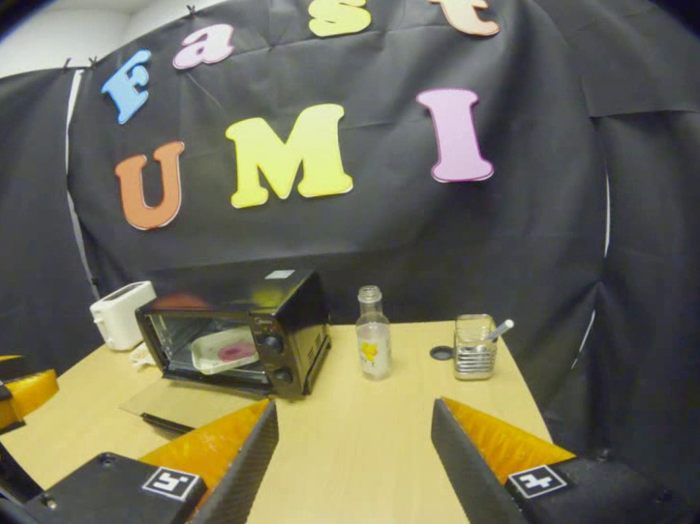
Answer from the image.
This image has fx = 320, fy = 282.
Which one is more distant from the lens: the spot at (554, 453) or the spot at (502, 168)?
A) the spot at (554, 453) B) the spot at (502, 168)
B)
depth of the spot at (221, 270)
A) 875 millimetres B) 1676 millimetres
A)
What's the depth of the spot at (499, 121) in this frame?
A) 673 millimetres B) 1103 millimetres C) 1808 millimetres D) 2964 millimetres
A)
